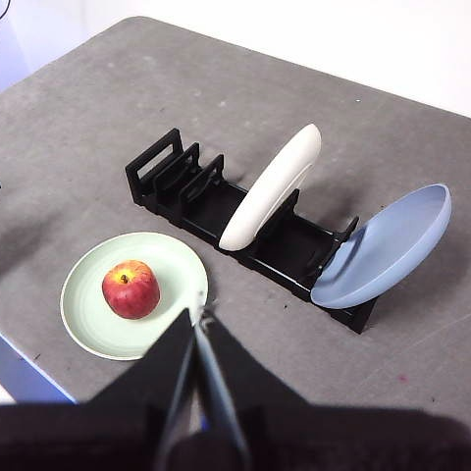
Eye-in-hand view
from the camera's view, the dark red apple is, relative to the black plate rack @ <290, 250>, on the left.
Which way the blue plate @ <395, 240> moves to reach the black plate rack @ <290, 250>, left or right in the image: left.
Relative to the blue plate @ <395, 240>, the green plate @ <114, 338> is on the left in the image.
In image terms, the vertical direction the blue plate @ <395, 240> must move to reach the green plate @ <114, 338> is down.
The black plate rack @ <290, 250> is the target; the vertical direction the green plate @ <114, 338> needs to travel in the image is up.
